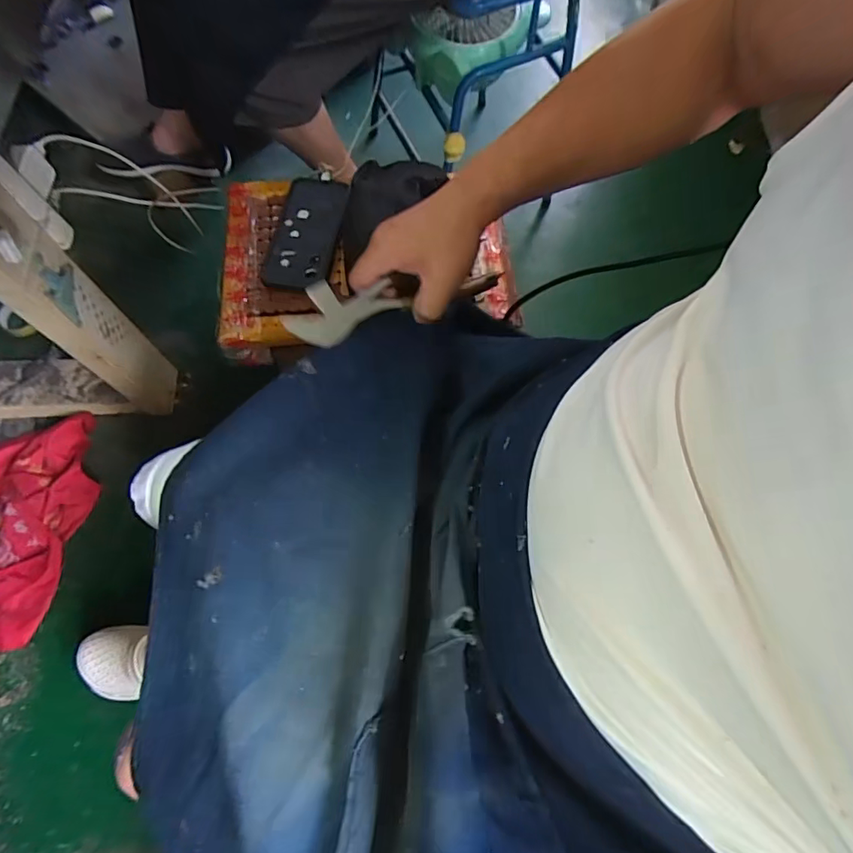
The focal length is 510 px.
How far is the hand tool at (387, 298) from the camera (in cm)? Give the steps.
Edges: (303, 343), (499, 273)
Actual size parallel to the image plane ≈ 17.1 cm
Apparent size = √((499 − 303)² + (343 − 273)²) = 208 px
Depth = focal length × actual size ÷ apparent size = 510 × 17.1 ÷ 208 = 41.9 cm
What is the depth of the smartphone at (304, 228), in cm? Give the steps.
Edges: (320, 179), (290, 290)
Actual size parallel to the image plane ≈ 14.8 cm
Apparent size = √((320 − 290)² + (290 − 179)²) = 115 px
Depth = focal length × actual size ÷ apparent size = 510 × 14.8 ÷ 115 = 65.6 cm
